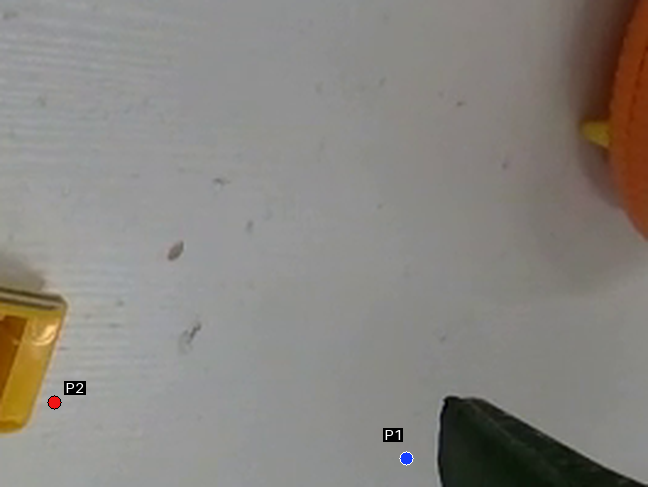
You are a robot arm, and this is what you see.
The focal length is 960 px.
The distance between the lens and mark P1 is three hundred fifty-eight millimetres.
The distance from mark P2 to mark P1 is one hundred fifty-four millimetres.
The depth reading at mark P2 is two hundred fifty millimetres.
